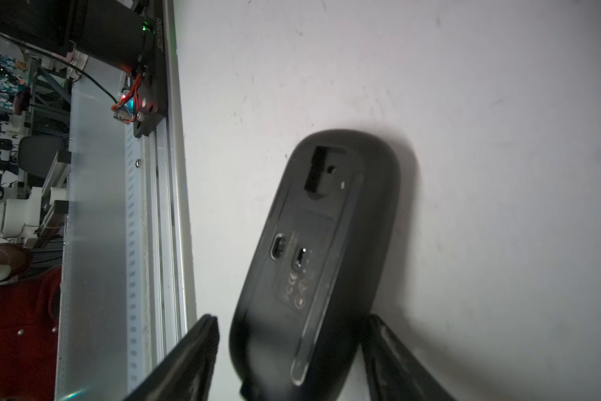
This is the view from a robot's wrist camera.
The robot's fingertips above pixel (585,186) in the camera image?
No.

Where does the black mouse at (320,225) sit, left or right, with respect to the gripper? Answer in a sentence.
The black mouse at (320,225) is positioned to the gripper's right.

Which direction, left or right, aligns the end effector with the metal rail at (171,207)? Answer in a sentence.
Aligning the TCP with the metal rail at (171,207) requires a shift to the left.

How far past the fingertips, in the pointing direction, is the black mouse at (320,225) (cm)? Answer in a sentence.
The approach-axis offset between the TCP and the black mouse at (320,225) is 0.9 cm.

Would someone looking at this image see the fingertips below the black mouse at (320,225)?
Yes.

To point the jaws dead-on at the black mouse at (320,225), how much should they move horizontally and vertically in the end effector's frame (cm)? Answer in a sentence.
It's 1.2 cm to the right and 4.2 cm up in the gripper's frame.

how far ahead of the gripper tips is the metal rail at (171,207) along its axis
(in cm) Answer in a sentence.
In the pointing direction, the distance still to close between the jaws and the metal rail at (171,207) is 12.1 cm.

